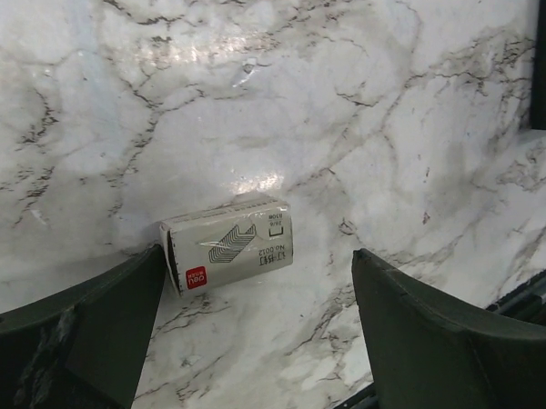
Query: So how far away from us is the spot at (118, 195) in this picture, in cm? Tell me briefly.
Result: 14.0 centimeters from the camera.
Query: in the picture how much farther away the spot at (68, 238) is than the spot at (49, 408)
(Unit: cm) Answer in a sentence.
Result: It's 6.0 centimeters deeper.
Query: the spot at (216, 148) or the spot at (22, 229) nearer to camera
Answer in a sentence.
Result: The spot at (22, 229) sits closer.
Query: Is the spot at (357, 184) or is the staple box @ (228, 243) the farther one from the camera? Answer in a sentence.
Result: The spot at (357, 184) lies farther out.
Query: How far is the spot at (49, 408) located from the staple box @ (228, 243), in cm? Answer in a sentence.
Result: That's roughly 8.6 centimeters.
Query: If I'm looking through this camera, how far away is the spot at (231, 278), in cm? Answer in a sentence.
Result: That's 15.4 centimeters.
Query: How much is the distance from the spot at (22, 229) to the spot at (68, 238), in cm? Tell me briefly.
Result: Somewhere around 1.5 centimeters.
